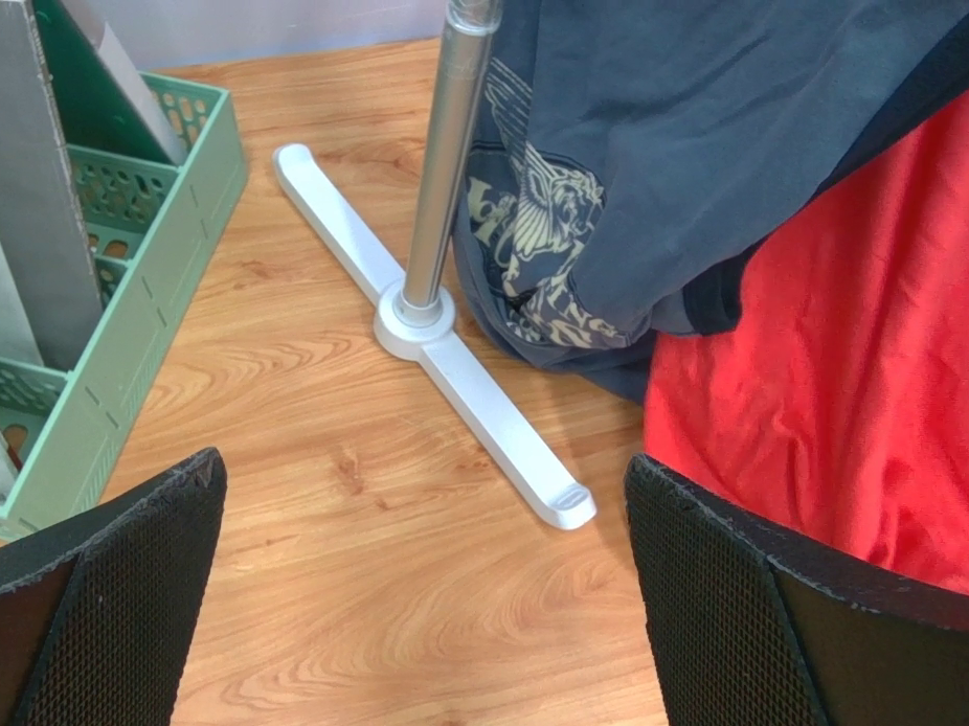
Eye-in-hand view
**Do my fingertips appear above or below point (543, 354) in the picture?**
below

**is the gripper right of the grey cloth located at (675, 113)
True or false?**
false

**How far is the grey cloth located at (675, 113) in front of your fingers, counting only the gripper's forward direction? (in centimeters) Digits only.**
19.6

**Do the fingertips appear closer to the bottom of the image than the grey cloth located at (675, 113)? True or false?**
true

